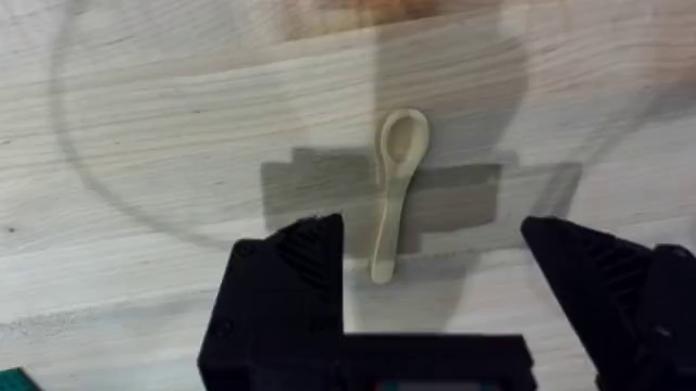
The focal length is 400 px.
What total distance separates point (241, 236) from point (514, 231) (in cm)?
16.5

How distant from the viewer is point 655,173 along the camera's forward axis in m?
0.228

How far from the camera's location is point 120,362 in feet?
0.908

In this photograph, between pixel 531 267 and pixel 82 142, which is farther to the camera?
pixel 531 267

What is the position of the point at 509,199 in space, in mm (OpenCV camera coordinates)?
(96, 0, 231)

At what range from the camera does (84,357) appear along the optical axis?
0.273m

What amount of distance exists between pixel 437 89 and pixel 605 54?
8.4 cm

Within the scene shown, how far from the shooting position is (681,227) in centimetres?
24.6

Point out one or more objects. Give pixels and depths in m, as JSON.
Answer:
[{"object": "table", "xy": [163, 163], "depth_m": 0.213}, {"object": "utensil", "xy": [395, 187], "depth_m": 0.221}]

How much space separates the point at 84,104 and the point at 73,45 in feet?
0.092

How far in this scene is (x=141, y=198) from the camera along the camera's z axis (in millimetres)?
221

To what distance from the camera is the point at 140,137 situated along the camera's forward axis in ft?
0.677

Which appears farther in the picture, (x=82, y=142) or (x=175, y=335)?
(x=175, y=335)

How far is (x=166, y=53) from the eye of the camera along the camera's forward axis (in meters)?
0.189

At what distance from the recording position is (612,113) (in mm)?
211

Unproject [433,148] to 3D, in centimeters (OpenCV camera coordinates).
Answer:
(4.8, -2.8, 21.6)

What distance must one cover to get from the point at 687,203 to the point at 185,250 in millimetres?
304
